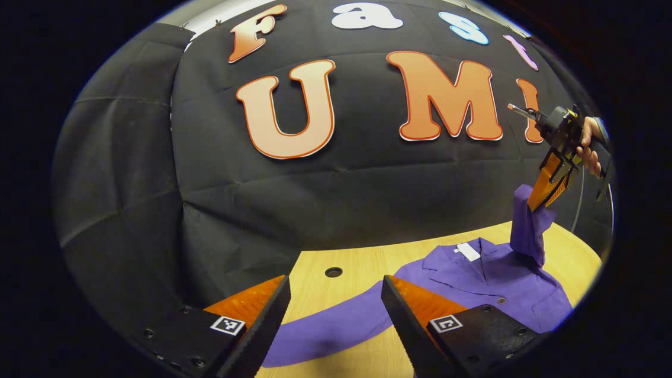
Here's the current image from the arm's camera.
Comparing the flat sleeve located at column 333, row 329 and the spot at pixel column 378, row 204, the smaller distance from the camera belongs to the flat sleeve located at column 333, row 329.
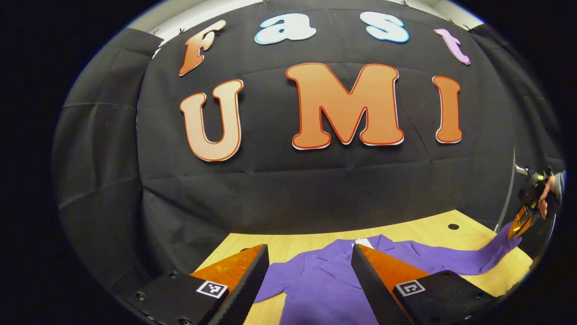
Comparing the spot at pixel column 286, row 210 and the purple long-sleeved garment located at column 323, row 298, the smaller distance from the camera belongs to the purple long-sleeved garment located at column 323, row 298.
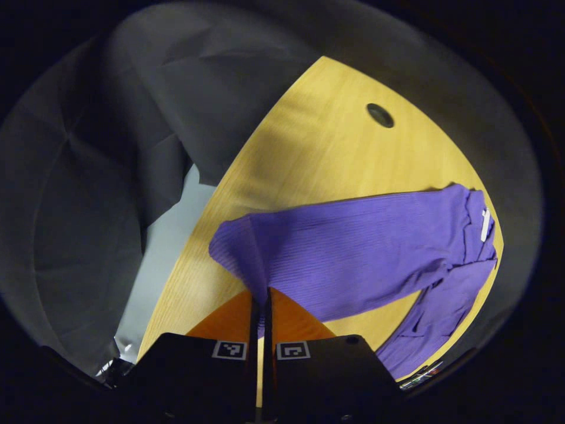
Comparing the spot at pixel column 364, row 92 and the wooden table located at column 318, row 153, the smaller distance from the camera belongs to the wooden table located at column 318, row 153.
